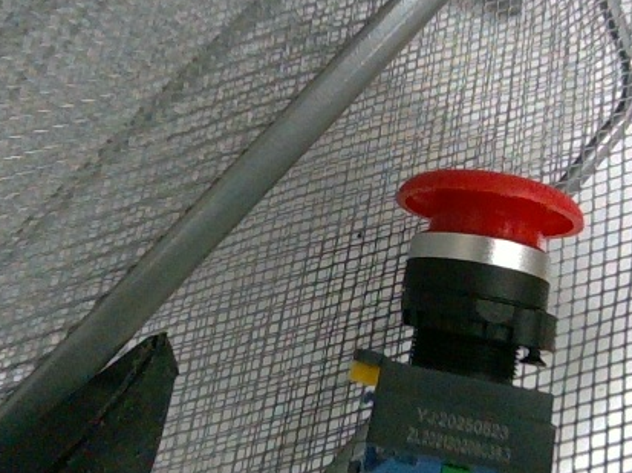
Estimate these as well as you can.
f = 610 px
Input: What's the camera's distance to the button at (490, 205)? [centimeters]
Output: The camera is 11.0 cm from the button at (490, 205).
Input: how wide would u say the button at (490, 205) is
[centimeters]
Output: roughly 1.2 cm
